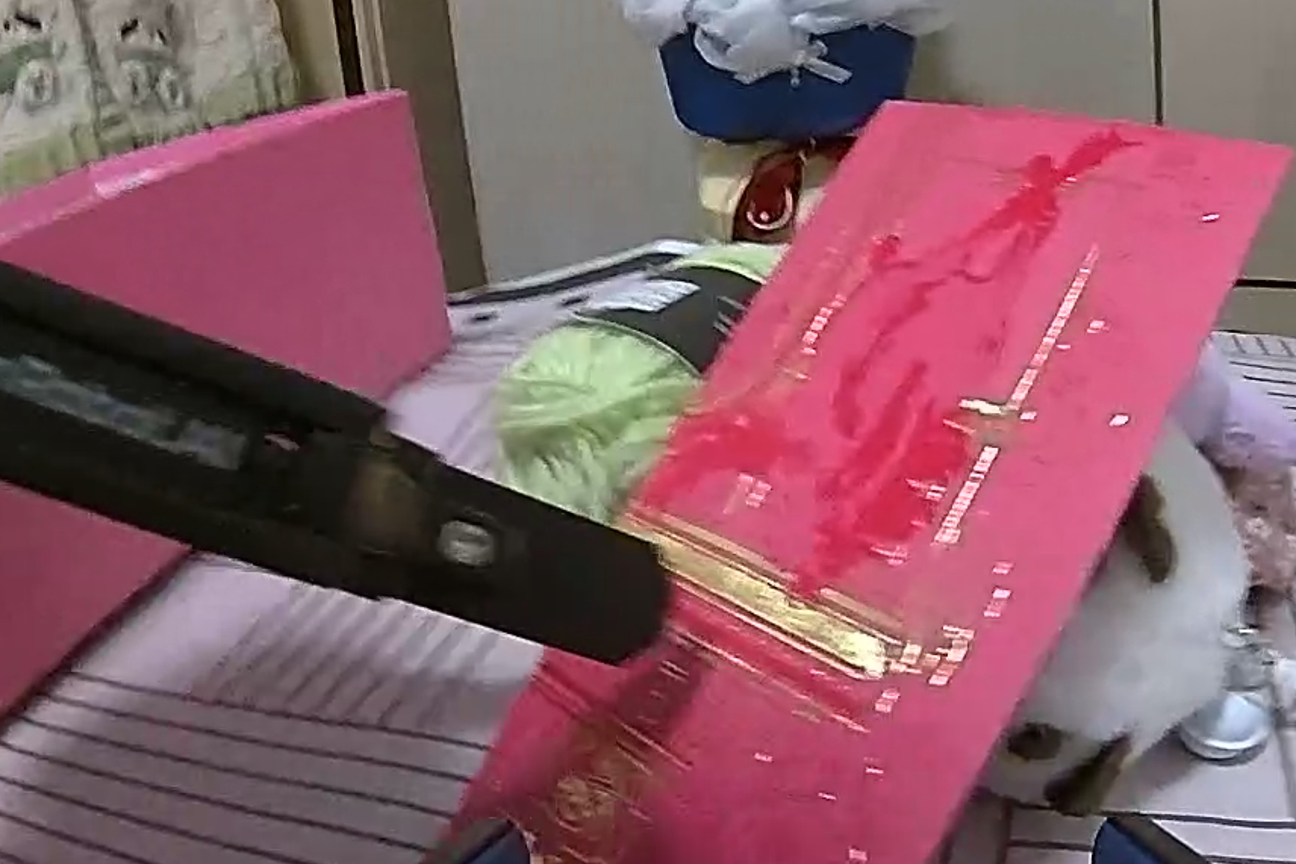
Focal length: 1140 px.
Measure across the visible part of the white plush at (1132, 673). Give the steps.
True size ≈ 6.2 cm
Edges: (1062, 807), (1227, 495)
Apparent size = √((1227 − 1062)² + (807 − 495)²) = 353 px
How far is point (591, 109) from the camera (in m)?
1.065
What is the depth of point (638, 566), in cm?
16.2
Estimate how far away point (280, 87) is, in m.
1.110
